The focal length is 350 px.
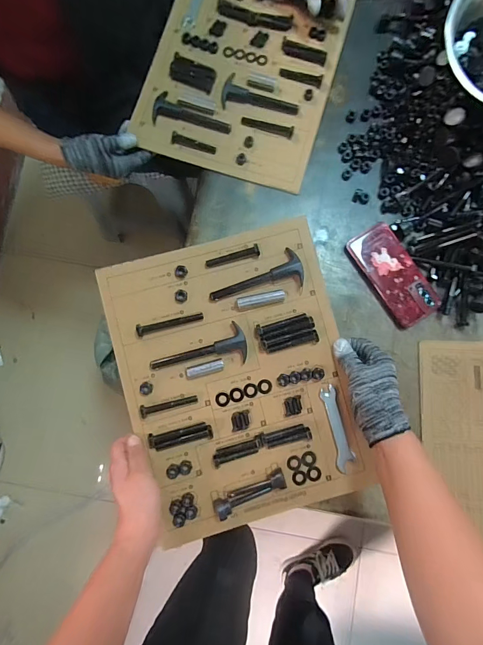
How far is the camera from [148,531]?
405 mm

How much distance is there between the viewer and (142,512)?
1.334ft

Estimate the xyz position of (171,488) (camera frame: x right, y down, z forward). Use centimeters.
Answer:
(-9.4, 22.2, 46.9)

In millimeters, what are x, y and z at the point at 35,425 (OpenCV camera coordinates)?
(-778, 391, 1327)

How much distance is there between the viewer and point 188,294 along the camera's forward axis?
0.50 metres

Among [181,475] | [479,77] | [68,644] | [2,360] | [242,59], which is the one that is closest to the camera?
[68,644]

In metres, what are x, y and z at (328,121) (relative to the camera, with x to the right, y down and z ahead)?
(0.155, -0.356, 0.623)

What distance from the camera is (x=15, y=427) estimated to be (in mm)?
1300

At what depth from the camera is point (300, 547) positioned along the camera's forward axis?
4.045 feet

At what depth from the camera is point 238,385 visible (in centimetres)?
49.2

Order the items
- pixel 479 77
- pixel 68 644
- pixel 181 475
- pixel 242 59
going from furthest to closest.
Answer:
pixel 242 59 > pixel 479 77 > pixel 181 475 > pixel 68 644

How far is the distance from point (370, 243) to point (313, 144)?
0.20m

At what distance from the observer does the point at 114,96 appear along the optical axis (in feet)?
2.20

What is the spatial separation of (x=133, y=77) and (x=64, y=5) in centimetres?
14.3

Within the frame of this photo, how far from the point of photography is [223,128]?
2.025 feet

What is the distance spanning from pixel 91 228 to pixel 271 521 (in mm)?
1265

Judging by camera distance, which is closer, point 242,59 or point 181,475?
point 181,475

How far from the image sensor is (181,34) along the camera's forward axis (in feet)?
2.12

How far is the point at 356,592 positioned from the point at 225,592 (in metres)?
0.94

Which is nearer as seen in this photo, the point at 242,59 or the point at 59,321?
the point at 242,59

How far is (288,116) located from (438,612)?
70.3 cm

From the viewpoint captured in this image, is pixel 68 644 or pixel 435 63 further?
pixel 435 63

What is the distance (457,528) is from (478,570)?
0.112 feet
